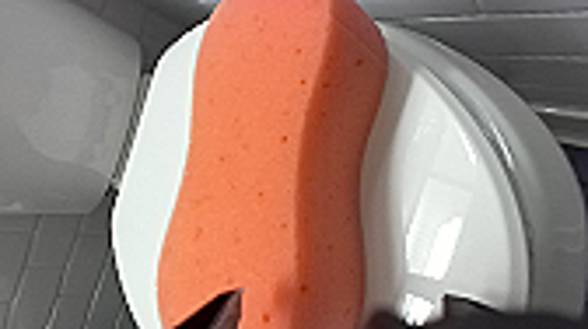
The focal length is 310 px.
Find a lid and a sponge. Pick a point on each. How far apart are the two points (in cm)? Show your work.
Lid: at (439, 201), depth ≈ 15.6 cm
Sponge: at (271, 166), depth ≈ 15.2 cm
Difference across the image ≈ 8.7 cm
Depth difference = 15.6 - 15.2 = 0.4 cm
Total distance = √(difference across the image² + depth difference²) = √(8.7² + 0.4²) = 8.7 cm
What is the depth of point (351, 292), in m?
0.159
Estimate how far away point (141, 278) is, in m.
0.346
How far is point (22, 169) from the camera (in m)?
0.455
